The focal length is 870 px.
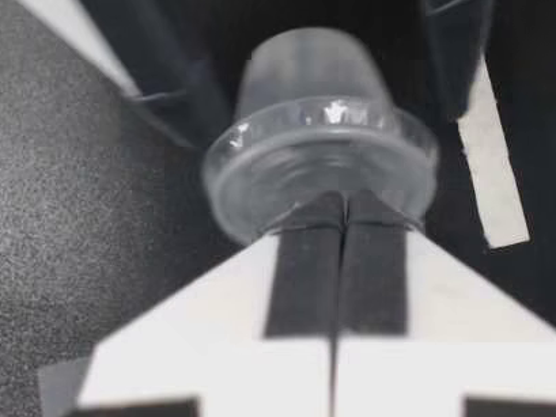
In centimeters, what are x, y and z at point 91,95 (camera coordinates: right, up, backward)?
(-4.6, 2.8, -22.1)

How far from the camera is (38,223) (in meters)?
0.218

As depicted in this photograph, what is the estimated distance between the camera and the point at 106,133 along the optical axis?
21.7cm

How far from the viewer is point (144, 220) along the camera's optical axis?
0.208 meters

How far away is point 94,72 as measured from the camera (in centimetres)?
22.2

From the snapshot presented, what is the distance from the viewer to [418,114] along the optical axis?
7.50 inches

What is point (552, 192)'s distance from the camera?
0.580ft

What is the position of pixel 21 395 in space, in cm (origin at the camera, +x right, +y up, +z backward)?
(-6.1, -4.5, -20.9)

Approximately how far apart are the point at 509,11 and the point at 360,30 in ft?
0.110

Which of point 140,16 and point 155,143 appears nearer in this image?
point 140,16

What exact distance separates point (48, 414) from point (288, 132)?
4.29 inches

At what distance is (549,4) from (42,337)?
0.459 ft

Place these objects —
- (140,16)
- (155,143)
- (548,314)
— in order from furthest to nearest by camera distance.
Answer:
(155,143) > (548,314) > (140,16)

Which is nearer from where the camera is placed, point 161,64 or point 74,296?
point 161,64

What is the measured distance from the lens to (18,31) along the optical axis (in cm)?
23.3

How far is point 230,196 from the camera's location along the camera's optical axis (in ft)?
0.463

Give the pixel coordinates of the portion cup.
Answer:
[311,144]

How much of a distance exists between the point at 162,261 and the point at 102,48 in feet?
0.239
